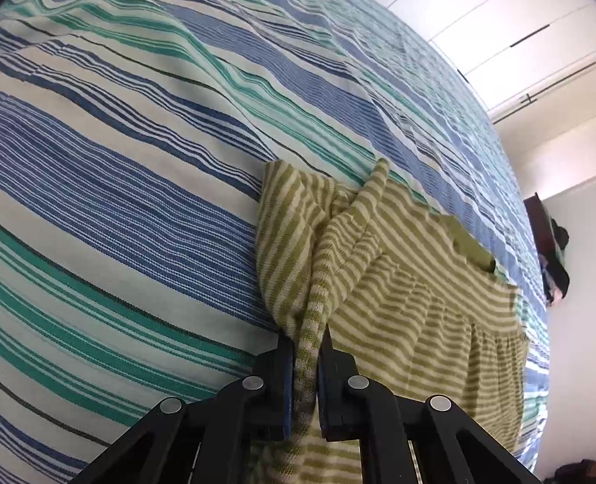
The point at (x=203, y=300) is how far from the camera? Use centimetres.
About 10.3 cm.
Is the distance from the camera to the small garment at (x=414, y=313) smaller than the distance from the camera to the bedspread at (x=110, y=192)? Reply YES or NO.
NO
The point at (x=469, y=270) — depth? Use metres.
Around 0.231 m.
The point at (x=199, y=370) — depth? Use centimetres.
Around 9.2 cm.
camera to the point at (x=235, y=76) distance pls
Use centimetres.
15.7 cm.
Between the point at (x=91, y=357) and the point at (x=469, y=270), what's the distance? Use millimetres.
Roughly 301 mm.
